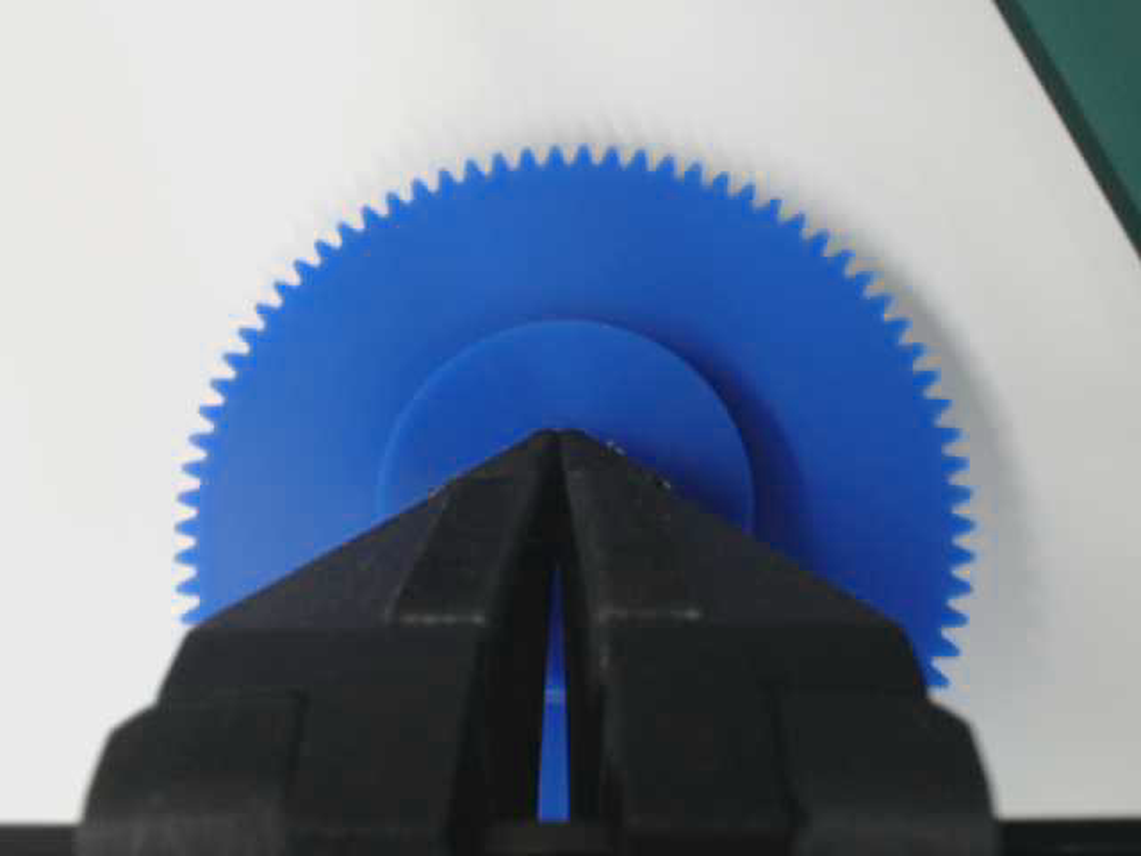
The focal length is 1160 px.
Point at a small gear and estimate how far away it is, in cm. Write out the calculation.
Location: (355, 466)
Edge pixels: (232, 369), (957, 434)
Size in the image = √((957 - 232)² + (434 - 369)²) = 728 px
Actual size ≈ 10.8 cm
Distance = focal length · actual size / size in the image = 1160 · 10.8 / 728 = 17.2 cm
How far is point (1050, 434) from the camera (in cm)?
18.3
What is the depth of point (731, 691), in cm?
7.4
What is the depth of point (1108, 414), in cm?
18.2
